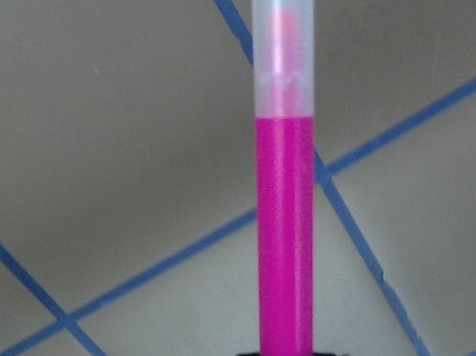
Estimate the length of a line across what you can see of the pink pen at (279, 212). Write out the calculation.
True size: about 1.5 cm
Opposite edges: (258, 212), (311, 212)
Size in the image = 311 - 258 = 53 px
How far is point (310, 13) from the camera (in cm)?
13.6
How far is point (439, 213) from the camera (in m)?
0.411
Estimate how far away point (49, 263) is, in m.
0.399
